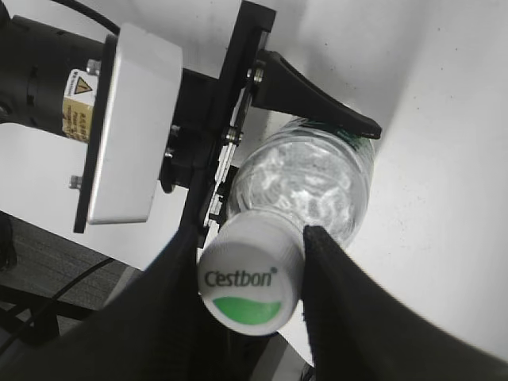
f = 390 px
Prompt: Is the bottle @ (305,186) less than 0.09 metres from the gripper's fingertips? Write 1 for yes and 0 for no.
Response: 1

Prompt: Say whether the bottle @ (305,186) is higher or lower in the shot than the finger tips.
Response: The bottle @ (305,186) is higher in the shot.

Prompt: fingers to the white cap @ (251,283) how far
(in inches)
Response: 0.6 inches in a straight line.

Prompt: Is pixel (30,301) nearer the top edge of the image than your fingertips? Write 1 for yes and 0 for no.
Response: 0.

